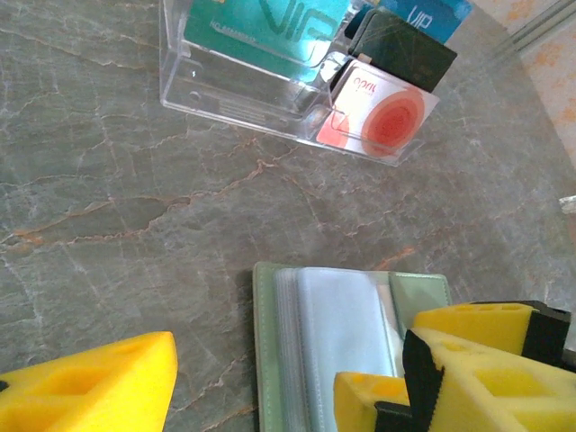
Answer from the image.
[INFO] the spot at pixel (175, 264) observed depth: 164 mm
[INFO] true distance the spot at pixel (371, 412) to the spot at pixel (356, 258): 127 mm
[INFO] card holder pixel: (266, 360)
